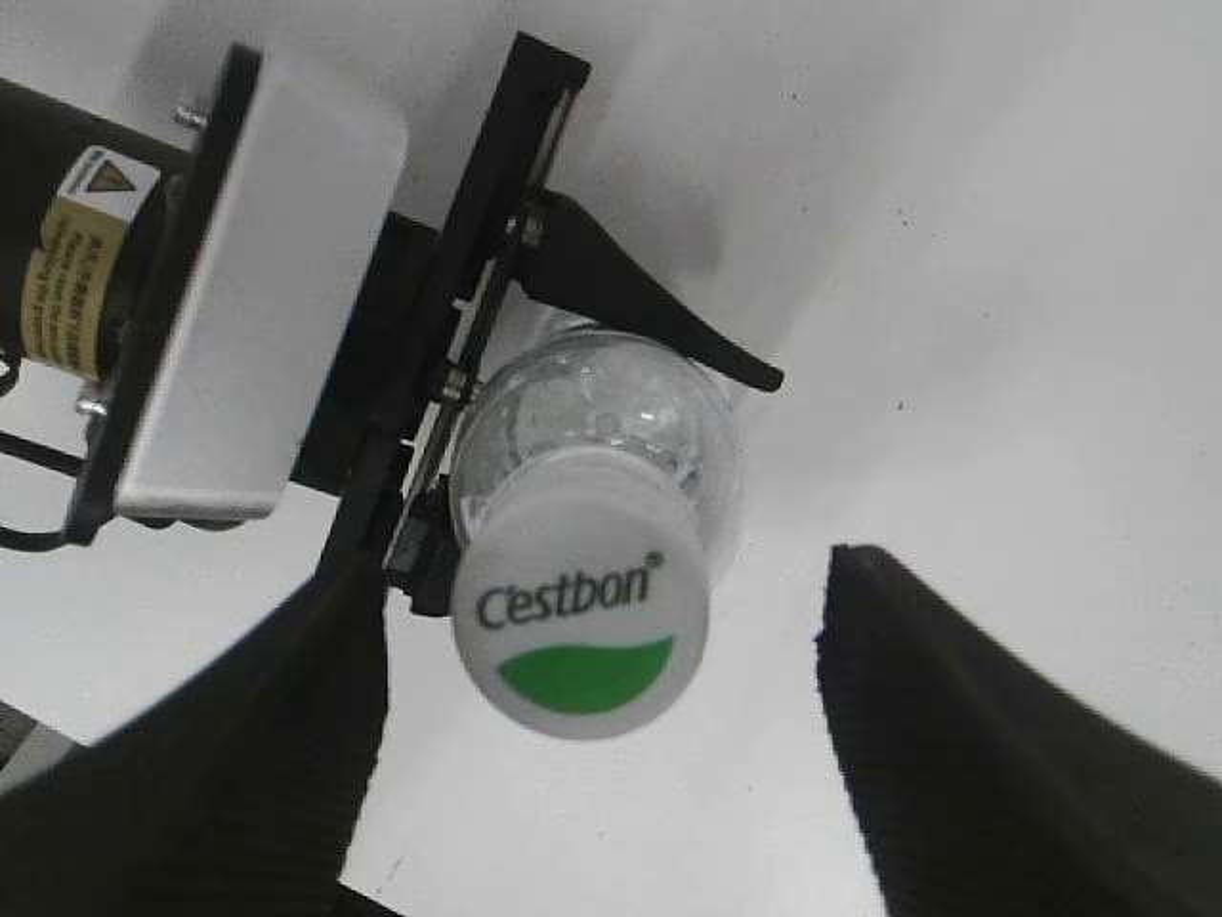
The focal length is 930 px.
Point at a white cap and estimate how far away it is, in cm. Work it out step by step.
Pixel: (583, 577)
Opposite edges: (580, 457), (580, 736)
Span in pixels = 736 − 457 = 279 px
True span ≈ 3.4 cm
Depth = focal length × true span ÷ span in pixels = 930 × 3.4 ÷ 279 = 11.3 cm
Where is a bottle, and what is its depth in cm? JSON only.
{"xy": [596, 453], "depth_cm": 12.6}
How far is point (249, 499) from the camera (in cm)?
14.1
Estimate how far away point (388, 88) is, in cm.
27.1
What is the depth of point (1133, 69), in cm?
25.7
